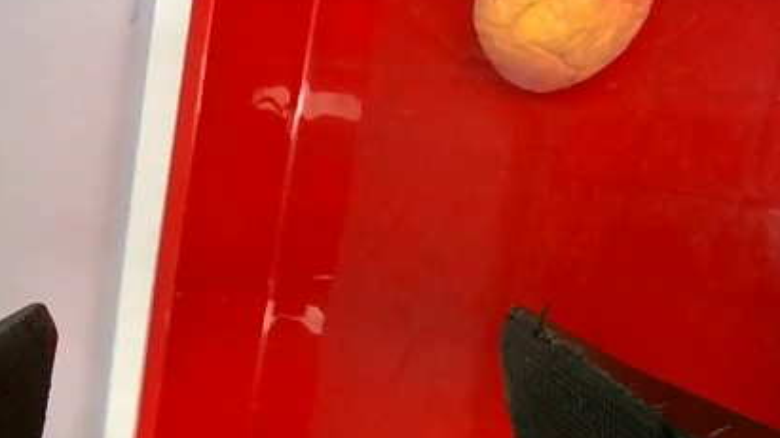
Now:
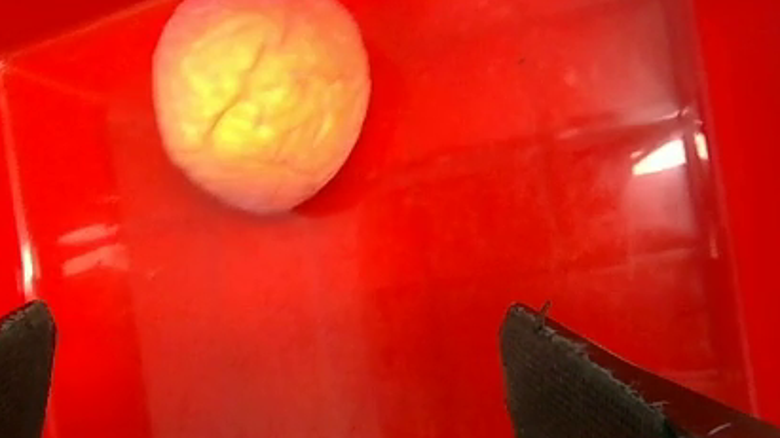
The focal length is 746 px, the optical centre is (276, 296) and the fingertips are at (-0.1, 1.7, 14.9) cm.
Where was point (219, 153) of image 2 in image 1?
[517, 32]
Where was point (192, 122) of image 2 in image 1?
[507, 2]
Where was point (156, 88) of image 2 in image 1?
out of view
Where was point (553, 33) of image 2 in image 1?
out of view
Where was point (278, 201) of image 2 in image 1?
[539, 83]
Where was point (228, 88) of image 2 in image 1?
out of view
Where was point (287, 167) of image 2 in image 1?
[561, 59]
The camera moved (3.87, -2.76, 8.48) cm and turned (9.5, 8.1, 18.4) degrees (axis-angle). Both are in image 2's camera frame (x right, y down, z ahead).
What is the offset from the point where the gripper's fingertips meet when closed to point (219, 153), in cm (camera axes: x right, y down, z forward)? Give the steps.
Same point in image 1: (517, 32)
Lens distortion: small
With the camera's turn undone = (517, 32) rotated by (-9.5, -8.1, -18.4) degrees = (329, 127)
Parallax in x = 329 - 219 = 110 px
Pixels from centre = 329 - 276 = 53 px
Depth = (focal length · move right - pixels from centre · move ahead) / parallax = (746 · 3.87 - 53 · 8.48) / 110 = (2887.02 - 449.44) / 110 = 2437.58 / 110 = 22.2 cm
Right of the camera = (x - centre x) · depth / focal length = (219 - 276) · 22.2 / 746 = -1.7 cm
Down from the camera = (y - centre y) · depth / focal length = (153 - 296) · 22.2 / 746 = -4.3 cm
From the fingertips = (right, down, depth) - fingertips = (-1.7, -4.3, 22.2) - (-0.1, 1.7, 14.9) = (-1.6, -6.0, 7.3) cm
If I closed now, would that point be between the fingertips? no
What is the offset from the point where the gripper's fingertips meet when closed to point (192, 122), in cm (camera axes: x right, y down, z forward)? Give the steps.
Same point in image 1: (507, 2)
Lens distortion: small
With the camera's turn undone = (507, 2) rotated by (-9.5, -8.1, -18.4) degrees = (311, 104)
Parallax in x = 311 - 192 = 119 px
Pixels from centre = 311 - 276 = 35 px
Depth = (focal length · move right - pixels from centre · move ahead) / parallax = (746 · 3.87 - 35 · 8.48) / 119 = (2887.02 - 296.8) / 119 = 2590.22 / 119 = 21.8 cm
Right of the camera = (x - centre x) · depth / focal length = (192 - 276) · 21.8 / 746 = -2.5 cm
Down from the camera = (y - centre y) · depth / focal length = (122 - 296) · 21.8 / 746 = -5.1 cm
From the fingertips = (right, down, depth) - fingertips = (-2.5, -5.1, 21.8) - (-0.1, 1.7, 14.9) = (-2.4, -6.8, 6.9) cm
If I closed now, would that point be between the fingertips? no
